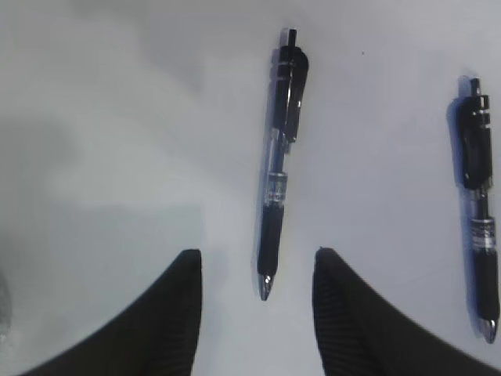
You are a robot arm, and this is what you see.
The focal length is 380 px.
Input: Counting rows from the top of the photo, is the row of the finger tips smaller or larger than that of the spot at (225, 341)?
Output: Smaller.
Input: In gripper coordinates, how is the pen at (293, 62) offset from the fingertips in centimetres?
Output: Right by 1.9 cm / up by 5.6 cm / forward by 10.4 cm.
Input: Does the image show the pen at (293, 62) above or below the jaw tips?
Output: Above.
